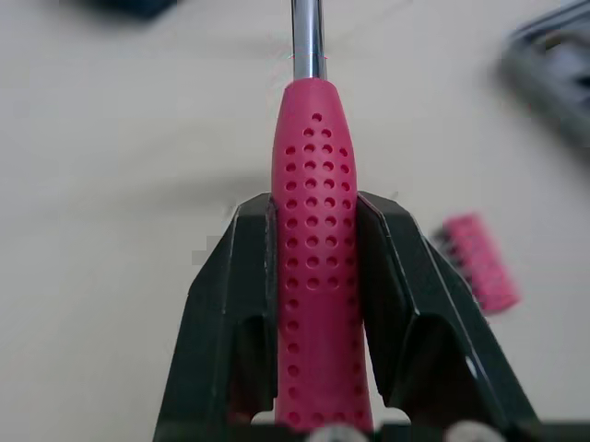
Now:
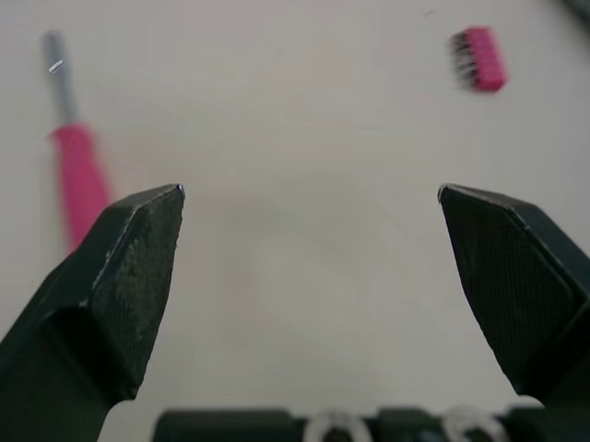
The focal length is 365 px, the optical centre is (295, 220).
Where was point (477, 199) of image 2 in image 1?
on the gripper
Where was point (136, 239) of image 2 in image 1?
on the gripper
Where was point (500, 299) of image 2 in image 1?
on the gripper
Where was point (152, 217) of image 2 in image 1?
on the gripper
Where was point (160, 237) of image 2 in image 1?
on the gripper
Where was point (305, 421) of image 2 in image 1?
on the gripper
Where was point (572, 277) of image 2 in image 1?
on the gripper
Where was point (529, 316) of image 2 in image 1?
on the gripper
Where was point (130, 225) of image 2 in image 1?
on the gripper
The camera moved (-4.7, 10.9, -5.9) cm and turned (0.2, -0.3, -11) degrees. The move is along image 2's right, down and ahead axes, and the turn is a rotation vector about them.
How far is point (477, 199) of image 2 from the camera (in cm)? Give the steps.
In image 1: it moves with the camera, so can't triangulate
Estimated depth ~ 8.1 cm
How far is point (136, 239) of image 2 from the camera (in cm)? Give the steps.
In image 1: it moves with the camera, so can't triangulate
Estimated depth ~ 6.7 cm
